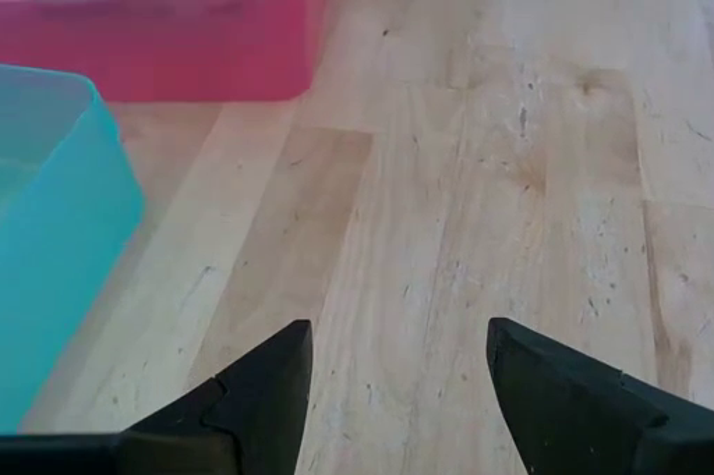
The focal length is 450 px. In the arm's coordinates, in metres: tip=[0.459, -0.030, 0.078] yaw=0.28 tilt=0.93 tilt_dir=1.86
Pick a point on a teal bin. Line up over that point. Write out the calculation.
Teal bin: at (27, 199)
Going straight down, the gripper lands at: (387, 414)
Offset right in the image ≈ -0.126 m
Offset up in the image ≈ 0.059 m
Image right, in the arm's axes = (cos(yaw), sin(yaw)) = (cos(0.28), sin(0.28)) = (0.961, 0.276)
Image up, in the arm's axes = (-sin(yaw), cos(yaw)) = (-0.276, 0.961)
Move = offset right × image right + offset up × image up = -0.126 × (0.961, 0.276) + 0.059 × (-0.276, 0.961) = (-0.137, 0.022) m
Goal = tip + move = (0.459, -0.030) + (-0.137, 0.022) = (0.322, -0.008) m
Length of the move = √((-0.137)² + 0.022²) = 0.139 m
Lined up already (within 0.02 m)? 0.139 ≥ 0.02, so no
